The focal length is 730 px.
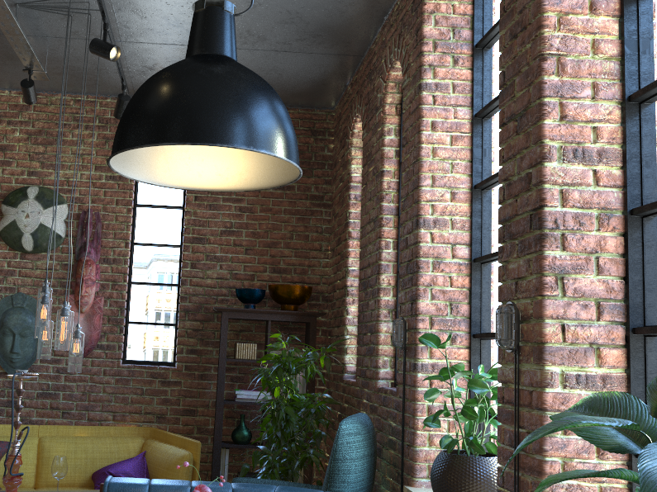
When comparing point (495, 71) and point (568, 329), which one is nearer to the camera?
point (568, 329)

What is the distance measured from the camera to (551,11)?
2.33 m

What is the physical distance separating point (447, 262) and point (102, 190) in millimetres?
3118

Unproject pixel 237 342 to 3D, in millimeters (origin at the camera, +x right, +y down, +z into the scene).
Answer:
(-651, 700, 5210)

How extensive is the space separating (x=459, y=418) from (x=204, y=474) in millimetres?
3074

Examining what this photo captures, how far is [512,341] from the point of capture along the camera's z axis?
2.30 metres

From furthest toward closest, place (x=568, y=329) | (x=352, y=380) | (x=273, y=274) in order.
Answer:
(x=273, y=274)
(x=352, y=380)
(x=568, y=329)

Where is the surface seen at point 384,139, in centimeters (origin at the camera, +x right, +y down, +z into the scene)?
(31, -60, 424)

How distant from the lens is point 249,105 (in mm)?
1783

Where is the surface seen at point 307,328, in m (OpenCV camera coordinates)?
(-0.16, 0.62, 5.43)

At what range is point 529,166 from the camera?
2.33 metres

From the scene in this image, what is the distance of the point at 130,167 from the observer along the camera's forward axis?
80.7 inches

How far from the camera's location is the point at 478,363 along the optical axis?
339 centimetres

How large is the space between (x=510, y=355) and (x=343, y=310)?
2709 mm

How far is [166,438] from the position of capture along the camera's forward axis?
5.09m

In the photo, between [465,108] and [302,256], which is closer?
[465,108]

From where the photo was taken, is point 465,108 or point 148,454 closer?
point 465,108

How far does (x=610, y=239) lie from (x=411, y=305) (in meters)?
1.32

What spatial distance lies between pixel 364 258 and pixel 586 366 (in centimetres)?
236

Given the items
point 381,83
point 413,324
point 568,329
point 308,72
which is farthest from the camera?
point 308,72

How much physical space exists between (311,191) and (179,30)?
5.90ft

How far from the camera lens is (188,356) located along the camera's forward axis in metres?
5.45

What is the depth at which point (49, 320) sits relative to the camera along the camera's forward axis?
3.73 m
